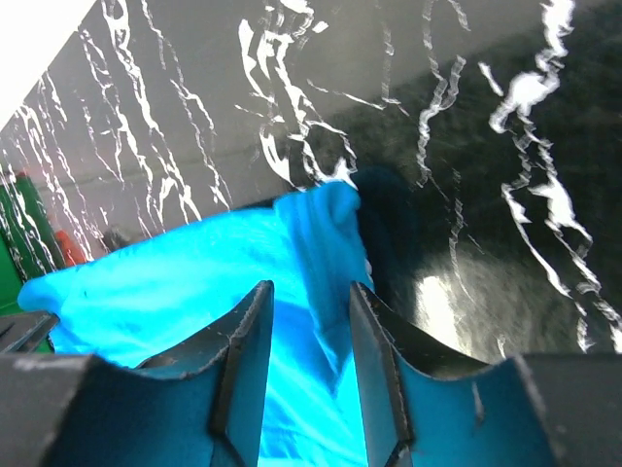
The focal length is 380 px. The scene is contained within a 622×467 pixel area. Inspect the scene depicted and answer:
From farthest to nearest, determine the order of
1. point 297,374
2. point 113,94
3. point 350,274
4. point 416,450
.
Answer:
point 113,94 > point 297,374 > point 350,274 > point 416,450

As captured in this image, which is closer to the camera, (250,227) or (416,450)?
(416,450)

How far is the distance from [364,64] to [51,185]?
384 mm

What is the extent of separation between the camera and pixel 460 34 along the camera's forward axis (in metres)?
0.129

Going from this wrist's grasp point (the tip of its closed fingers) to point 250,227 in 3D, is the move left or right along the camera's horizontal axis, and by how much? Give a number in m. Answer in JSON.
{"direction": "left", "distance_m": 0.034}

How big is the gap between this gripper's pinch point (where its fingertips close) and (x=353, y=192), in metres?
0.049

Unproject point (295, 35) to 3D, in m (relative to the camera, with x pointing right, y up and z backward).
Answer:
(-0.008, 0.089, -0.167)

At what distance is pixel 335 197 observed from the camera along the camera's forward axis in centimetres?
17.1

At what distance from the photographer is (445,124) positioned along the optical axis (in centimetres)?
14.1

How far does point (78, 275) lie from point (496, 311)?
39.2 cm

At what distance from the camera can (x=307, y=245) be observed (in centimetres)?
17.1

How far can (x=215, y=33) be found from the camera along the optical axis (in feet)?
0.640

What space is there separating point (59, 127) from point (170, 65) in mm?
188

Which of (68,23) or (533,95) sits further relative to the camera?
(68,23)

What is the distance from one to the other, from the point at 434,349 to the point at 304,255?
97 mm

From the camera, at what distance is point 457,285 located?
15.9cm

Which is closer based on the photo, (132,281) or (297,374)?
(297,374)

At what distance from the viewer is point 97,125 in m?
0.299

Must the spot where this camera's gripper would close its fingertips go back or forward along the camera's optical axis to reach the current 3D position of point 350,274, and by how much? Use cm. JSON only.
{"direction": "forward", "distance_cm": 2.5}

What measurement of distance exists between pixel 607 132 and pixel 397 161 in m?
0.070

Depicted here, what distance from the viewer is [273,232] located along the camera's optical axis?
0.201m

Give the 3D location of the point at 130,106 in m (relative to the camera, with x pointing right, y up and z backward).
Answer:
(-0.128, 0.091, -0.262)

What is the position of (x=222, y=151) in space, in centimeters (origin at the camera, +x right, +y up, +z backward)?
(-5.4, 5.0, -22.0)

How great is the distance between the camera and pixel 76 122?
0.319 meters

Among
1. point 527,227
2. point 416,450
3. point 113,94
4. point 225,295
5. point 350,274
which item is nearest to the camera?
point 416,450

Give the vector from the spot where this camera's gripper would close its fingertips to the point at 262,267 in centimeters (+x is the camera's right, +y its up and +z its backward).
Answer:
(-2.7, 0.3, -6.4)

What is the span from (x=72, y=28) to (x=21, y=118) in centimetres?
17.0
